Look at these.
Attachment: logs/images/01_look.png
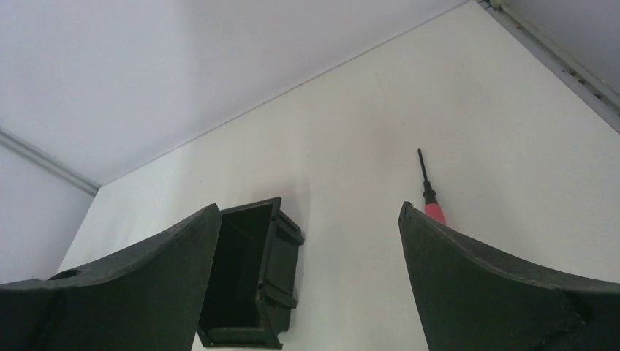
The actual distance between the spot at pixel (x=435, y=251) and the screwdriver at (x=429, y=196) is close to 29.6cm.
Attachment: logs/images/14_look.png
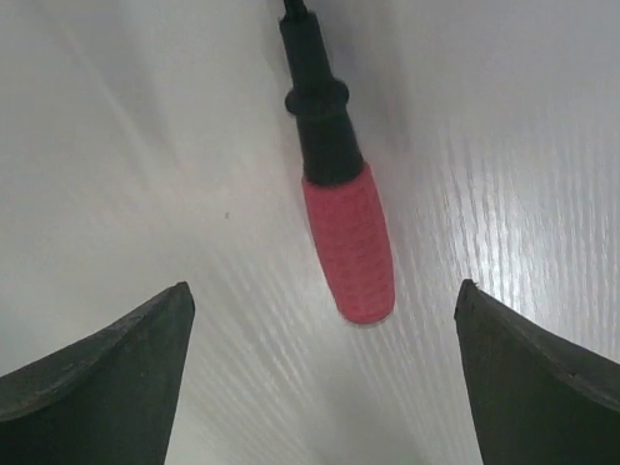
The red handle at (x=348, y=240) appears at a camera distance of 15.6cm.
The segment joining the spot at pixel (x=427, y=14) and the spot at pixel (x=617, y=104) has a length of 6.2cm.
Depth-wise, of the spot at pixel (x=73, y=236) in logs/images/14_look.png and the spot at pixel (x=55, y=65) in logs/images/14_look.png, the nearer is the spot at pixel (x=55, y=65) in logs/images/14_look.png.
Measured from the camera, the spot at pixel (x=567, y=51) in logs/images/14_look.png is 13.4cm away.
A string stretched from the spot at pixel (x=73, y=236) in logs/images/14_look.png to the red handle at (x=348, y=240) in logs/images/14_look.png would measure 8.7cm.
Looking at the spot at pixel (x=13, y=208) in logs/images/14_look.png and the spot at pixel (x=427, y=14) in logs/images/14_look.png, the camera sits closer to the spot at pixel (x=427, y=14) in logs/images/14_look.png.
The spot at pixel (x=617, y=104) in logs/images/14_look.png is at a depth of 14.5cm.
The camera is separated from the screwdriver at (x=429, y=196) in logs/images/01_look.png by 38.3cm.
